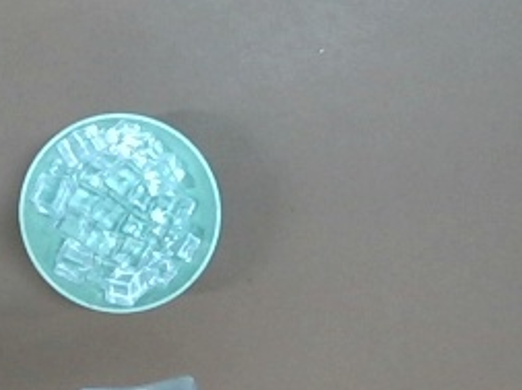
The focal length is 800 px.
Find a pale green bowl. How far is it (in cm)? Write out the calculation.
Pixel: (42, 238)
Edge pixels: (19, 213), (219, 213)
Apparent span = 219 - 19 = 200 px
True span ≈ 13.5 cm
Depth = focal length * true span / apparent span = 800 * 13.5 / 200 = 54.0 cm
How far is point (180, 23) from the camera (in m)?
0.569
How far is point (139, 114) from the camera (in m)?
0.577
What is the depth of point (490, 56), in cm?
57.5
